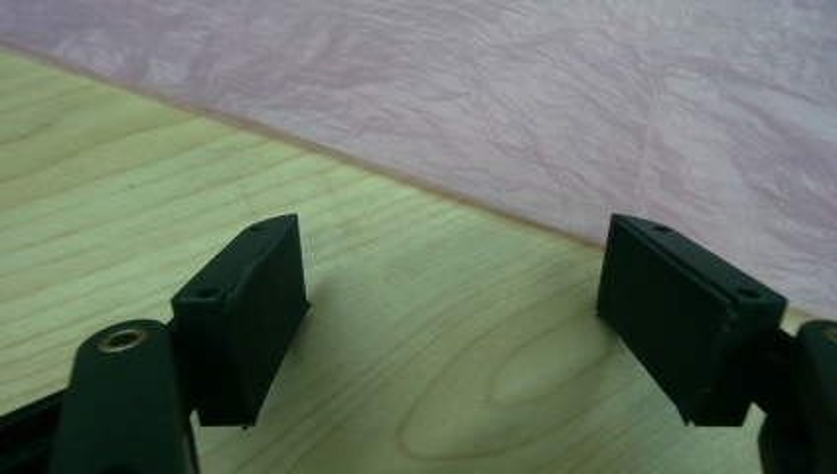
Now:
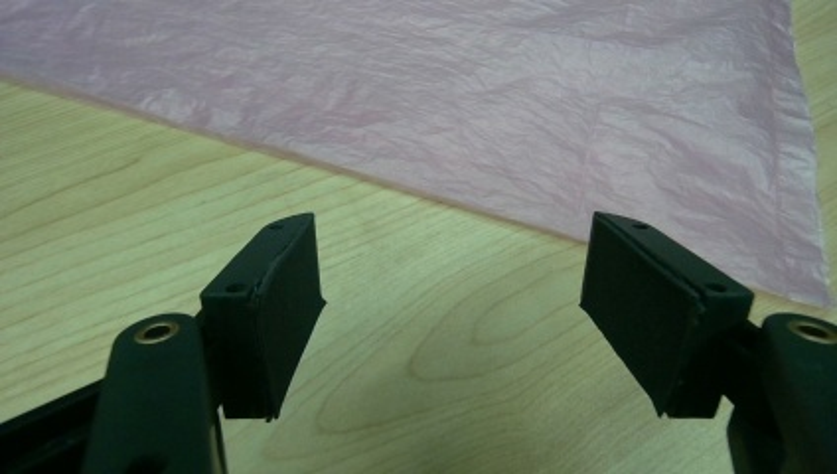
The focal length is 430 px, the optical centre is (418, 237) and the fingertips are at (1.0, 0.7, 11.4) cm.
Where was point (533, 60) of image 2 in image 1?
[577, 3]
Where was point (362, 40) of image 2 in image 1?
out of view
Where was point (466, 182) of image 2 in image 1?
[485, 170]
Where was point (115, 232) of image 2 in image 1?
[14, 221]
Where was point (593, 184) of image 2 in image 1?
[656, 178]
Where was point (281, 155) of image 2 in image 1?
[239, 123]
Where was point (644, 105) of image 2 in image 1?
[727, 69]
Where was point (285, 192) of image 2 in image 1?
[241, 176]
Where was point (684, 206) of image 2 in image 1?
[785, 214]
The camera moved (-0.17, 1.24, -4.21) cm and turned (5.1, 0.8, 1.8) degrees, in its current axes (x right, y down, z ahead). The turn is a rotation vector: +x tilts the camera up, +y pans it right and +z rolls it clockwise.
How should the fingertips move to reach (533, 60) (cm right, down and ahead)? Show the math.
Same point in image 1: (577, 3)
Lens distortion: small
Without the rotation = (577, 3) rotated by (-5.1, -0.8, -1.8) degrees = (557, 47)
Disparity in x = 557 - 533 = 24 px
Pixels from centre = 557 - 418 = 139 px
Depth = (focal length * move right - pixels from centre * move ahead) / disparity = (430 * (-0.17) - 139 * (-4.21)) / 24 = (-73.1 - (-585.19)) / 24 = 512.09 / 24 = 21.3 cm
Right of the camera = (x - centre x) * depth / focal length = (533 - 418) * 21.3 / 430 = 5.7 cm
Down from the camera = (y - centre y) * depth / focal length = (60 - 237) * 21.3 / 430 = -8.8 cm
From the fingertips = (right, down, depth) - fingertips = (5.7, -8.8, 21.3) - (1.0, 0.7, 11.4) = (4.7, -9.5, 9.9) cm
Between the fingers? no
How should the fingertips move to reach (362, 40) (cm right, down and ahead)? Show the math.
Same point in image 1: out of view, so can't triangulate
Estimated depth: about 21.6 cm
Right of the camera = (x - centre x) * depth / focal length = (362 - 418) * 21.6 / 430 = -2.8 cm
Down from the camera = (y - centre y) * depth / focal length = (40 - 237) * 21.6 / 430 = -9.9 cm
From the fingertips = (right, down, depth) - fingertips = (-2.8, -9.9, 21.6) - (1.0, 0.7, 11.4) = (-3.8, -10.6, 10.2) cm
Between the fingers? no
